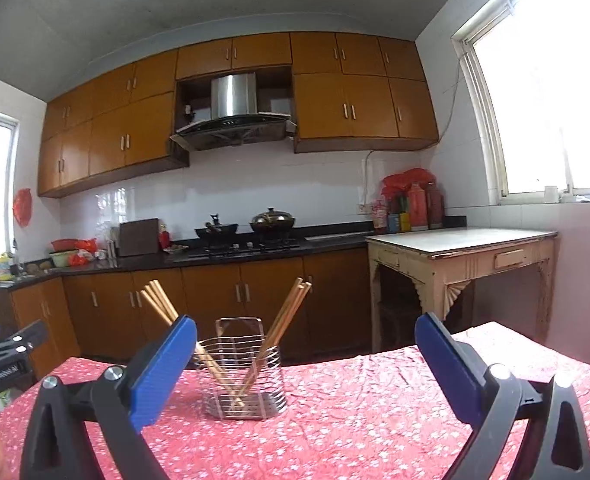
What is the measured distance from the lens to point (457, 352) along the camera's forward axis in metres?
0.073

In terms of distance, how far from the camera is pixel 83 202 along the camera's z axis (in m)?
1.999

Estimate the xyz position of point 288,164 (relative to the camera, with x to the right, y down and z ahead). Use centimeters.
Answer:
(-5.1, -60.4, 208.0)

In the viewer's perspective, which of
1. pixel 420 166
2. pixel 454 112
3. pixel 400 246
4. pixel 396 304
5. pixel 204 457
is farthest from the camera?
pixel 420 166

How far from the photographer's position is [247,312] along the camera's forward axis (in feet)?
5.119

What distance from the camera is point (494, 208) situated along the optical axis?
1285 mm

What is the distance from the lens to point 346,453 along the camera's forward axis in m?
0.272

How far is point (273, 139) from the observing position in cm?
202.7

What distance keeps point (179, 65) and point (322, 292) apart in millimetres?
1994

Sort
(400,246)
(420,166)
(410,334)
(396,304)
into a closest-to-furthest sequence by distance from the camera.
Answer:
1. (400,246)
2. (410,334)
3. (396,304)
4. (420,166)

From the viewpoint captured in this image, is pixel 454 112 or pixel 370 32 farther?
pixel 370 32

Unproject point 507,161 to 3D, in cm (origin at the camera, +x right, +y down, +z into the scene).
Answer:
(134.4, -50.9, 123.3)

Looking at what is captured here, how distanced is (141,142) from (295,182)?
125.0 centimetres

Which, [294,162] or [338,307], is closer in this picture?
[338,307]

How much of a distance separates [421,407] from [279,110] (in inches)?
86.73

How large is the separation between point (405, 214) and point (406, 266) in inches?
41.57

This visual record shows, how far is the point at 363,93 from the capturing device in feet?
5.578

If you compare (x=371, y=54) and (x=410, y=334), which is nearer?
(x=410, y=334)

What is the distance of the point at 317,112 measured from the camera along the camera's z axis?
1.690 meters

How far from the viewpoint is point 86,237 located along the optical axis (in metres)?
2.009

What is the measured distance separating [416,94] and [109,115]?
2481mm

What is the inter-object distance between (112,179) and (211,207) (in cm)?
97.4

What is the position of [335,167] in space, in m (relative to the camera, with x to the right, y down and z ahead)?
(0.325, -0.590, 2.101)
